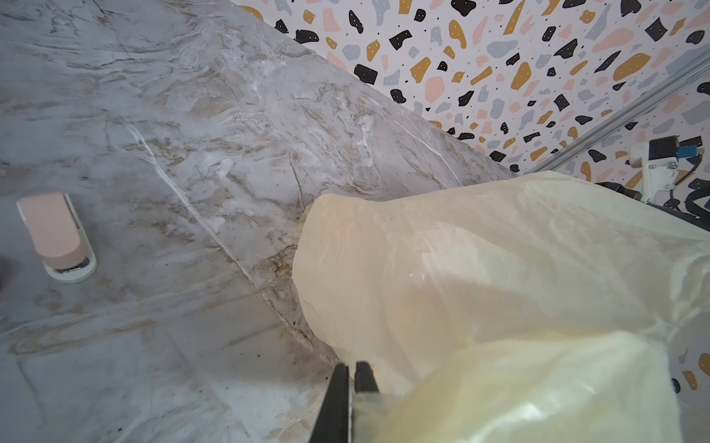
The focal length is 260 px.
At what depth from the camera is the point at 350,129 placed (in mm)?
487

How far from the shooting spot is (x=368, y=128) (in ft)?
1.71

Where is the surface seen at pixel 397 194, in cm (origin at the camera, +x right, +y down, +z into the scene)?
(7.5, -4.4, 47.1)

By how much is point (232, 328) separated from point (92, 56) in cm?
32.2

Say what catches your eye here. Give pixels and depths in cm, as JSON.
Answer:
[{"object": "pink stapler", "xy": [56, 235], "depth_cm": 18.1}]

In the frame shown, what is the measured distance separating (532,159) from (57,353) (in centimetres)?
106.4

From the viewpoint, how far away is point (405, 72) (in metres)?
0.62

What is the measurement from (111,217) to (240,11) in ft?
1.38

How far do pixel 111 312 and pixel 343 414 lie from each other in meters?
0.24

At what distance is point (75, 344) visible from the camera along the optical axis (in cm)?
18.5

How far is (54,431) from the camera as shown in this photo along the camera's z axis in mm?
162

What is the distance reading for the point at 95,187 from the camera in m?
0.23

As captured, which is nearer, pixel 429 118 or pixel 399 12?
pixel 399 12

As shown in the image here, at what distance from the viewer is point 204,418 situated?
0.20 m

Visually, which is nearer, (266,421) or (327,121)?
(266,421)

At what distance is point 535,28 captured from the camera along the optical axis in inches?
22.16

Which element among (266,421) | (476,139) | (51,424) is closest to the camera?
(51,424)

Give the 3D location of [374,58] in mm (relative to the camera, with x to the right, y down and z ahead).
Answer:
(42, -339, 591)
